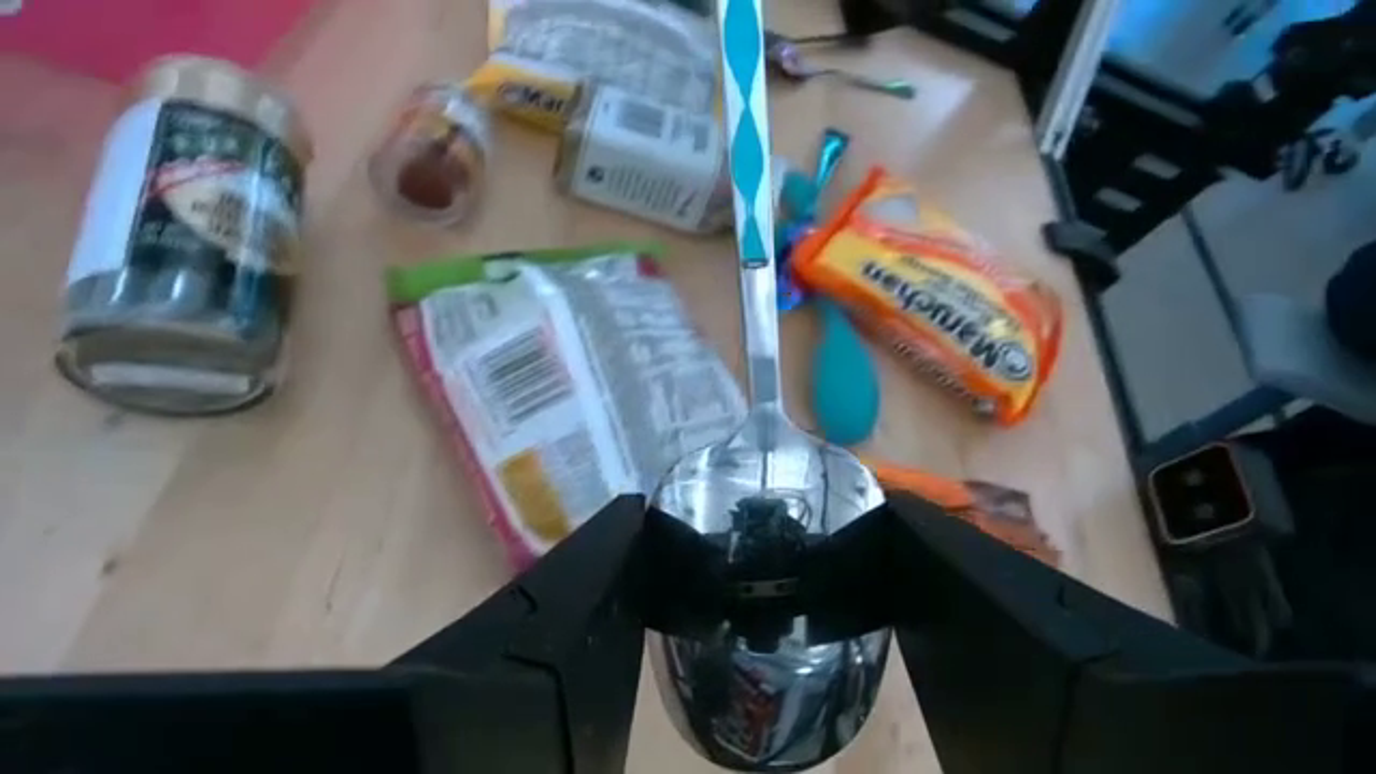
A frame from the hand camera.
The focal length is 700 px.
1. If the orange noodle pack were turned to face toward the jar, which way would it face in the image, left or right?
left
2. If some code reports x(the jar) < x(the orange noodle pack) for this photo, which way across the image, right or left, does its x-axis run?
right
3. Would it be a mistake to say the orange noodle pack is farther from the camera than the jar?
no
